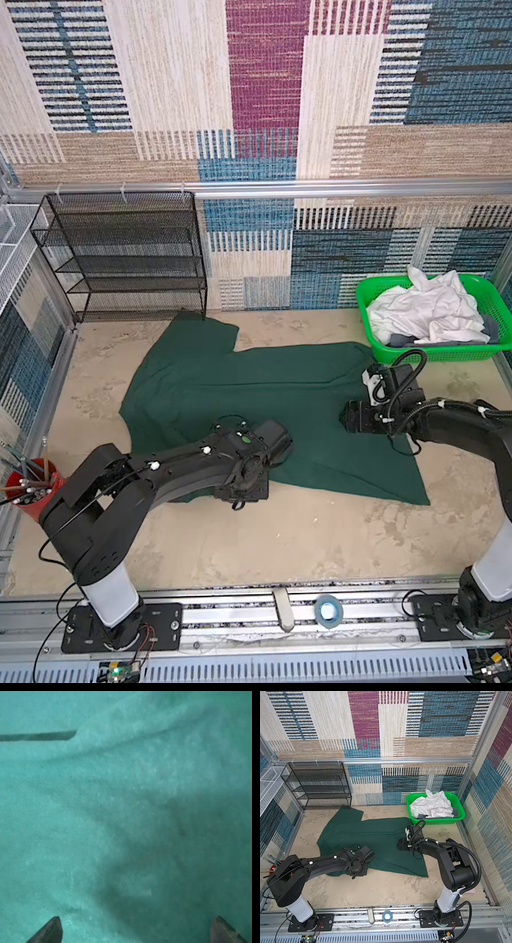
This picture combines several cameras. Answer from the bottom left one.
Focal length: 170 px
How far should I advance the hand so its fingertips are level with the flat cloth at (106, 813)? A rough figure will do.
5 centimetres
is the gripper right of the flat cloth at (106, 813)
yes
